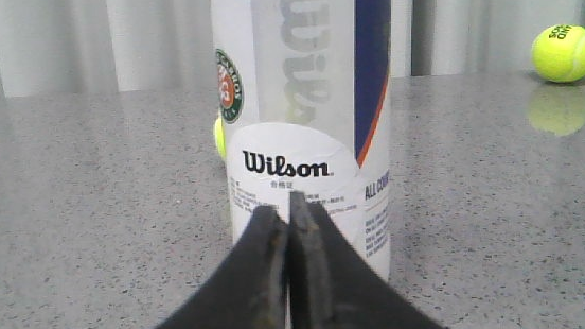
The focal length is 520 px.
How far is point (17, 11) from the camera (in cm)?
62.5
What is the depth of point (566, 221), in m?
0.32
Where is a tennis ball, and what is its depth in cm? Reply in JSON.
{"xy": [566, 48], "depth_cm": 56.4}
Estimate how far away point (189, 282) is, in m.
0.28
